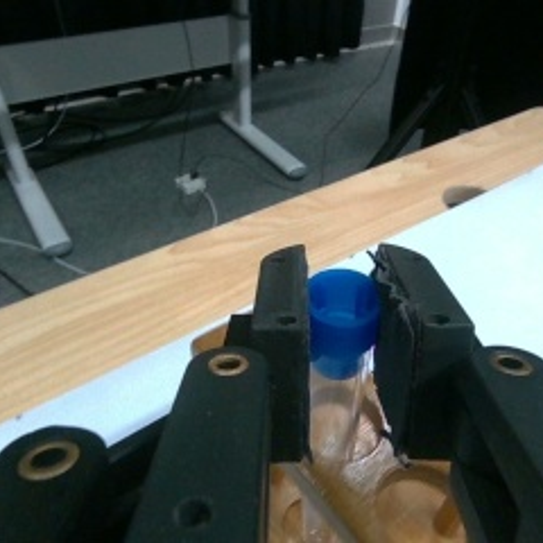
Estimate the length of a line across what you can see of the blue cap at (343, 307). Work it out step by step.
True size ~ 2.1 cm
Edge pixels: (342, 269), (346, 376)
Apparent size = sqrt((346 - 342)**2 + (376 - 269)**2) = 107 px
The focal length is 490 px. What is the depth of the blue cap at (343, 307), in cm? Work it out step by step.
Distance from the camera = focal length * true size / apparent size = 490 * 2.1 / 107 = 9.6 cm
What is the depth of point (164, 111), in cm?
190.3
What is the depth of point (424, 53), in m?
1.36
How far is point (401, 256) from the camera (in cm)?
9.3
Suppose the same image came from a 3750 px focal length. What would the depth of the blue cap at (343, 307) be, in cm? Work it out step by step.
Distance from the camera = focal length * true size / apparent size = 3750 * 2.1 / 107 = 73.6 cm
